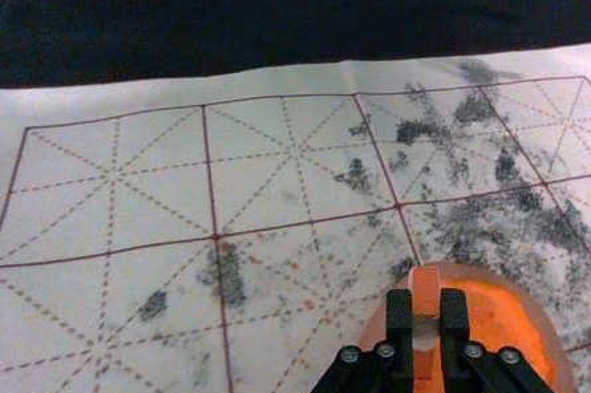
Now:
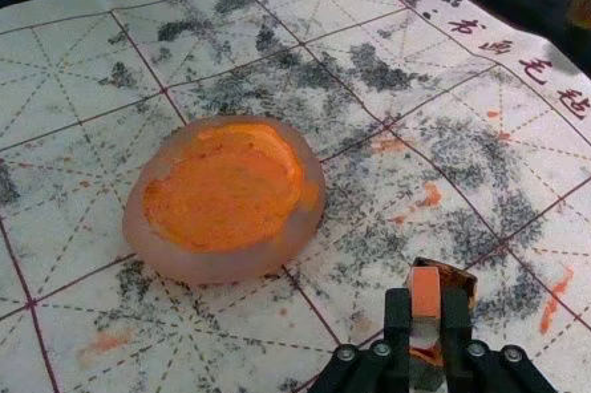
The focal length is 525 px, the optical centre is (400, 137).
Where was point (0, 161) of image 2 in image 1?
[233, 248]
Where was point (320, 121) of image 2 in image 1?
[562, 294]
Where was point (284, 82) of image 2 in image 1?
[523, 229]
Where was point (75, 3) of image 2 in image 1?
[322, 77]
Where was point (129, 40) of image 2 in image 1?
[369, 134]
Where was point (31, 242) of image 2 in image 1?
[248, 363]
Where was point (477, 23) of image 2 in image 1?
out of view
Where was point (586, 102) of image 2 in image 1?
out of view
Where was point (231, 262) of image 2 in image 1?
out of view
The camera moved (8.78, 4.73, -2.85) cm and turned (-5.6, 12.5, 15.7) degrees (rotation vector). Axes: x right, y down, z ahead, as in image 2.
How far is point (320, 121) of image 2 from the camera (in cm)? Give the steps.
Same point in image 1: (562, 294)
Lens distortion: small
Corrected for the turn = (562, 294) rotated by (5.6, -12.5, -15.7) degrees = (469, 203)
Shift in x = 469 − 320 = 149 px
Pixels from centre = 469 − 400 = 69 px
Depth = (focal length × move right − pixels from centre × move ahead) / shift = (525 × 8.78 − 69 × (-2.85)) / 149 = (4609.5 − (-196.65)) / 149 = 4806.15 / 149 = 32.3 cm
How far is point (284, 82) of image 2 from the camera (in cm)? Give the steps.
Same point in image 1: (523, 229)
Lens distortion: small
Corrected for the turn = (523, 229) rotated by (5.6, -12.5, -15.7) degrees = (419, 155)
Shift in x = 419 − 284 = 135 px
Pixels from centre = 419 − 400 = 19 px
Depth = (focal length × move right − pixels from centre × move ahead) / shift = (525 × 8.78 − 19 × (-2.85)) / 135 = (4609.5 − (-54.15)) / 135 = 4663.65 / 135 = 34.5 cm
